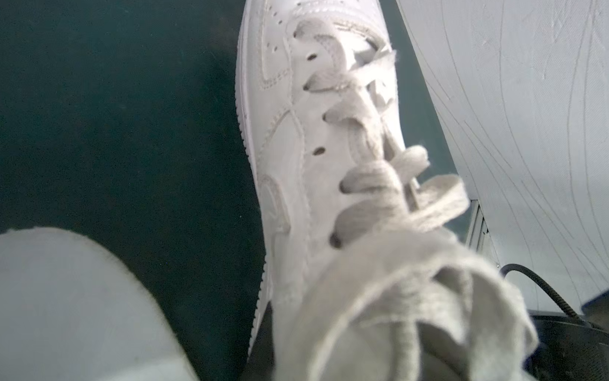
**Question:** Seen from the camera, which is farther off, the surface at (197, 343) or the surface at (541, 241)? Answer in a sentence.
**Answer:** My answer is the surface at (541, 241).

**Question:** Depth estimate for the surface at (50, 33), please. Tell me briefly.
**Answer:** 0.101 metres, roughly.

**Question:** in the picture how much farther away the surface at (364, 29) is than the surface at (314, 261)
Tell me briefly.
**Answer:** Estimated 0.040 metres.

**Question:** Give me the range from the camera to the surface at (247, 16). Answer in a sentence.
**Answer:** It's about 0.114 metres away.

**Question:** From the surface at (364, 29), how far is the surface at (197, 343)? Tell me briefly.
**Answer:** Best guess: 0.163 metres.

**Question:** For this image, determine the depth of the surface at (36, 136). Tell me briefly.
**Answer:** About 0.095 metres.

